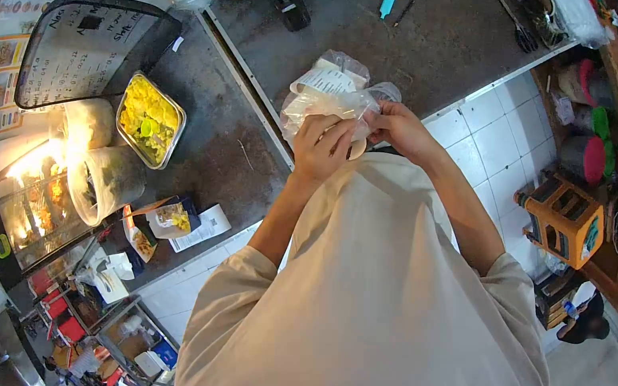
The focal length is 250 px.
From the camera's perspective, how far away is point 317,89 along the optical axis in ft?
1.261

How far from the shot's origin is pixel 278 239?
16.18 inches

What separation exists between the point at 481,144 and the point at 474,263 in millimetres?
1225

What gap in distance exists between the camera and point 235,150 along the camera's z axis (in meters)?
0.612

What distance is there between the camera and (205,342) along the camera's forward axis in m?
0.230

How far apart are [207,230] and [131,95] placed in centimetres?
49.0

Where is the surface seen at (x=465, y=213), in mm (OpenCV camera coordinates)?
(235, 30, 315)

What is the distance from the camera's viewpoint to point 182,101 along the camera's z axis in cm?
59.9

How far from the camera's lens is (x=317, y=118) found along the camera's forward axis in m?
0.326

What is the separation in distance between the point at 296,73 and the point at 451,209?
454mm

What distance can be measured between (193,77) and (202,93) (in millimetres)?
60

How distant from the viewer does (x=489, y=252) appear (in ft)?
0.978

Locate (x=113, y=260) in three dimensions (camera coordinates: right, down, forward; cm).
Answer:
(-89.5, 30.4, 82.9)

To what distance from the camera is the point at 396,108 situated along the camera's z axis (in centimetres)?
32.2

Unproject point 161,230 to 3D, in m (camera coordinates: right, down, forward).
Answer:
(-0.479, 0.122, 0.692)

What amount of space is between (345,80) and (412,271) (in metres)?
0.338

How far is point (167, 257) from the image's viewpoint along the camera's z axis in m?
0.778
